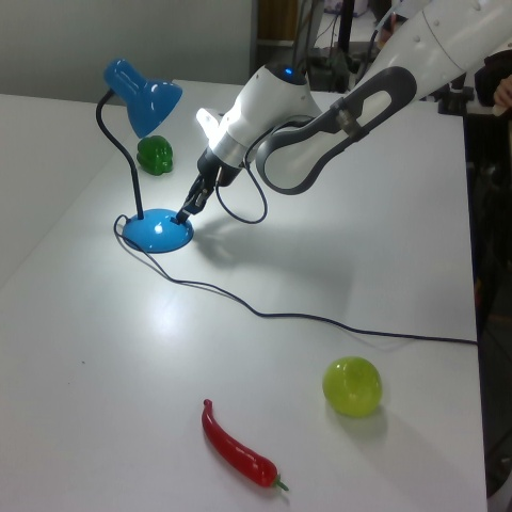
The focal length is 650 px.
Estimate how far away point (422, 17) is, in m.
0.896
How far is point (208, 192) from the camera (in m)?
1.161
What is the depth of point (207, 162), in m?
1.137
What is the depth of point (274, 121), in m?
1.048
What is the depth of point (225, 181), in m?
1.149
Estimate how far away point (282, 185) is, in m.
0.995
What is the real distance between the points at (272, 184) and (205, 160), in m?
0.176
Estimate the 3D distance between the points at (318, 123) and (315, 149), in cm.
3.9
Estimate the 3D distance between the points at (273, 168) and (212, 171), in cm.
17.2
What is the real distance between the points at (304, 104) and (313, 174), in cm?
13.0
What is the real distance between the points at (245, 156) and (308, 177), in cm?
15.1
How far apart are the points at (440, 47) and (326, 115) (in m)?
0.171
